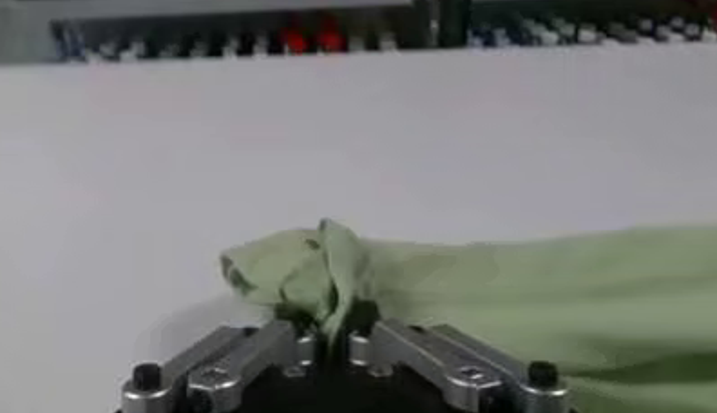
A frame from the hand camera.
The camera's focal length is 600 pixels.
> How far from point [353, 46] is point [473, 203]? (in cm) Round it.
About 110 centimeters
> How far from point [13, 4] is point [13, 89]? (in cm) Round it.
About 83 centimeters
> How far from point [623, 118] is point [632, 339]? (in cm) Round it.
About 23 centimeters
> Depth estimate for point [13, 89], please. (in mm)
About 502 millimeters
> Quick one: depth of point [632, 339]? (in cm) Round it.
About 28 centimeters
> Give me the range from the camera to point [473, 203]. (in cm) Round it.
About 35 centimeters
